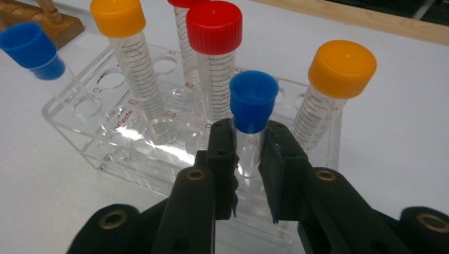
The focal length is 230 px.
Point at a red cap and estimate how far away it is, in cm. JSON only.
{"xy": [214, 18], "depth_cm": 8.0}
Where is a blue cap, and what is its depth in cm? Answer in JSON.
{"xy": [253, 86], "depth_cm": 6.7}
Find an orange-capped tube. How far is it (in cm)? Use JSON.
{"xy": [343, 66], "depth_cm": 7.8}
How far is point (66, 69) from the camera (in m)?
0.11
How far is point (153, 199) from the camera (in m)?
0.17
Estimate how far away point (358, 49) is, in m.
0.08
